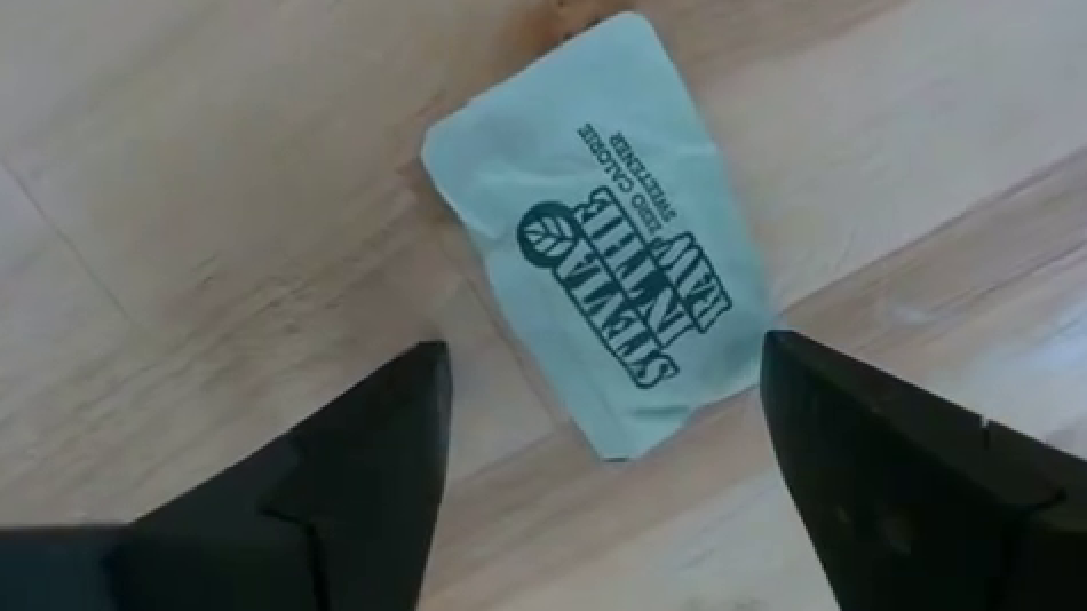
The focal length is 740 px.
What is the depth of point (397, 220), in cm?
9.7
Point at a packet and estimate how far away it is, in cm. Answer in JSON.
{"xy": [600, 236], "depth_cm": 9.4}
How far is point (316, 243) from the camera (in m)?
0.096
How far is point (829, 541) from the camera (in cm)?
8.7
